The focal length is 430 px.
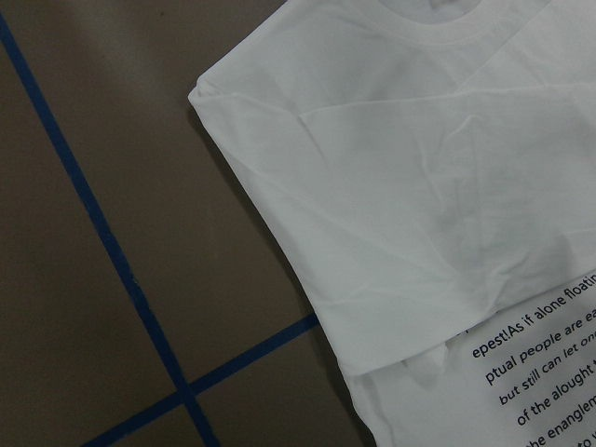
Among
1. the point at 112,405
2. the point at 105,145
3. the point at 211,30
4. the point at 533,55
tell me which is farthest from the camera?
the point at 533,55

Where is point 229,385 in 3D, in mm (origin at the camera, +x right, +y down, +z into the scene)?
(-52, 120, 328)

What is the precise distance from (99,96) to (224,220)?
0.470 feet

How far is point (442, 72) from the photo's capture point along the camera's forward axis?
0.388m

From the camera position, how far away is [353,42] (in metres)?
0.382

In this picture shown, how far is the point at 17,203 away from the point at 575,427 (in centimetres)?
47.6

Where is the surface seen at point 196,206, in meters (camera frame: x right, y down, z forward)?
(-0.082, -0.016, 0.346)

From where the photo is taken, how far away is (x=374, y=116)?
1.227 ft

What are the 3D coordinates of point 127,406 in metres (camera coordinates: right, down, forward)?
(-0.126, 0.133, 0.318)

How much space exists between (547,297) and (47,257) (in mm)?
399

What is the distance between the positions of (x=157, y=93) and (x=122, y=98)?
28mm

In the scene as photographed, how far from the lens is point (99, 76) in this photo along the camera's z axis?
352 millimetres

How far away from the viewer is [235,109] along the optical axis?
0.361 meters

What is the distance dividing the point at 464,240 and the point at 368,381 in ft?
0.460

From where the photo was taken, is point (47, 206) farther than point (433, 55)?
No

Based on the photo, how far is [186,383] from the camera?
324 mm

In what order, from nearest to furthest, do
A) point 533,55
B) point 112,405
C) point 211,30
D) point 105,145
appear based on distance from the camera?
point 112,405 → point 105,145 → point 211,30 → point 533,55

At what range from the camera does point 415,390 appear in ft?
1.095

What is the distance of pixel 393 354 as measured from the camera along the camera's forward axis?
1.082ft

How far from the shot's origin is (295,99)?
1.209 ft

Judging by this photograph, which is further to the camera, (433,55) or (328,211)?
(433,55)

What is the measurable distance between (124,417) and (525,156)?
0.391 meters

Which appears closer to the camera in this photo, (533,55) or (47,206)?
(47,206)
